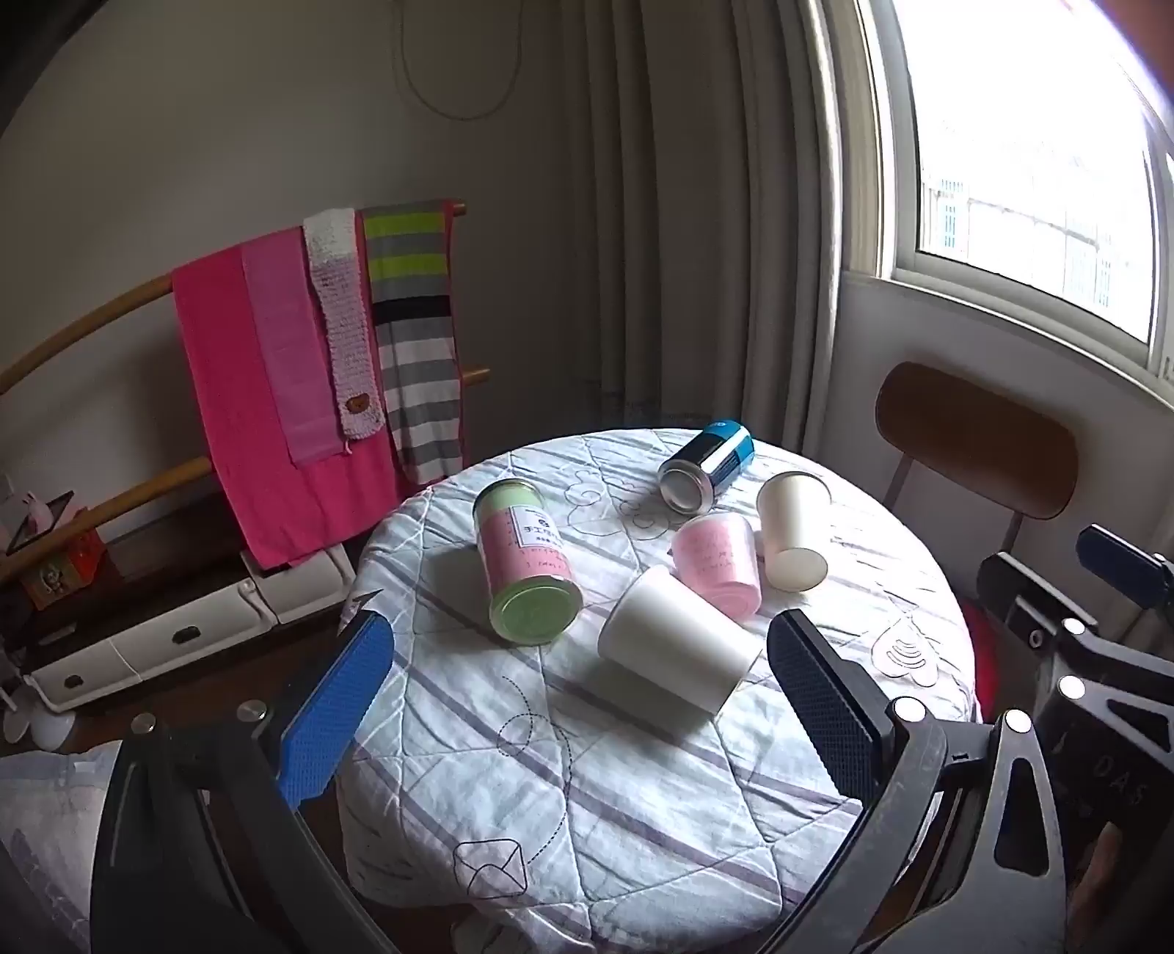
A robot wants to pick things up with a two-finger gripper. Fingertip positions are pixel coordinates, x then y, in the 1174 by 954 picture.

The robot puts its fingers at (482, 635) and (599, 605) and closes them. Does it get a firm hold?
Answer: No

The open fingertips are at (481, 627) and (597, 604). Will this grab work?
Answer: No

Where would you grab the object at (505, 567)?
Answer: [[469, 563], [569, 542]]

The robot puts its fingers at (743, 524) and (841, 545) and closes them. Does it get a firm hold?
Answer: Yes

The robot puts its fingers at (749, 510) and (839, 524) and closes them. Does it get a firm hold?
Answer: Yes

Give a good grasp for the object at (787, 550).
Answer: [[748, 526], [839, 538]]

